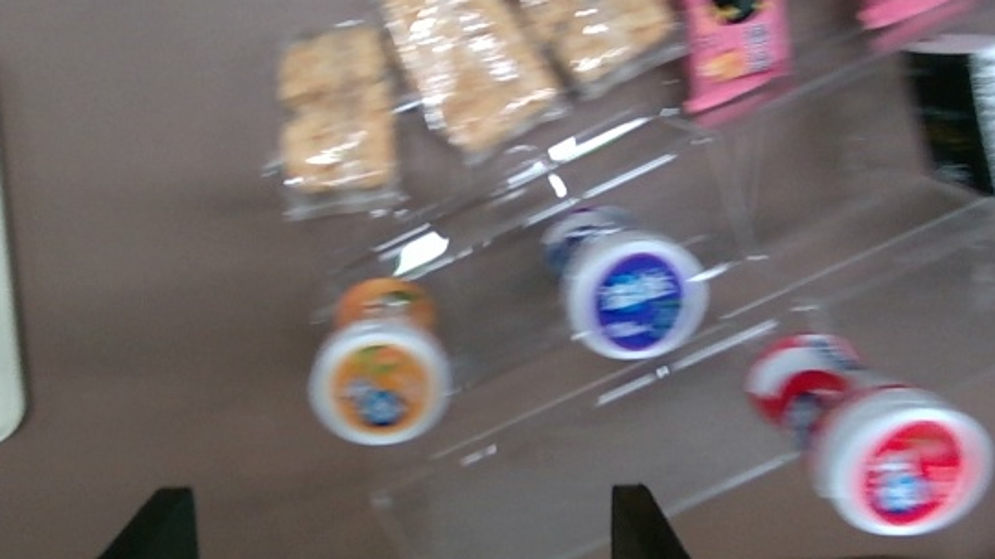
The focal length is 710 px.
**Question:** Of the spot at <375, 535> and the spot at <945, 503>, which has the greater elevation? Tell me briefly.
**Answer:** The spot at <945, 503> is higher.

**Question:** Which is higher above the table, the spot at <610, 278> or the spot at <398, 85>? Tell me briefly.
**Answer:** It's the spot at <610, 278>.

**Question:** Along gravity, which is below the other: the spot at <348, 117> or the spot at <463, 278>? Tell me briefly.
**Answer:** The spot at <463, 278> is lower.

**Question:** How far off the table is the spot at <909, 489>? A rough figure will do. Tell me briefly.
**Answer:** It's 234 millimetres up.

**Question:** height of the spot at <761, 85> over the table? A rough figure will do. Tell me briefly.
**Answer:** Its height is 53 millimetres.

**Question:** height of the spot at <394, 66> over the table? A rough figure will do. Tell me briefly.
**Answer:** Its height is 18 millimetres.

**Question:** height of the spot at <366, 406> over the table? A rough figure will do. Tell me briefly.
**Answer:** Its height is 173 millimetres.

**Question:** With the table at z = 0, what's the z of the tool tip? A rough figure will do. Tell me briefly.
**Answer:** The drop is 320 millimetres.

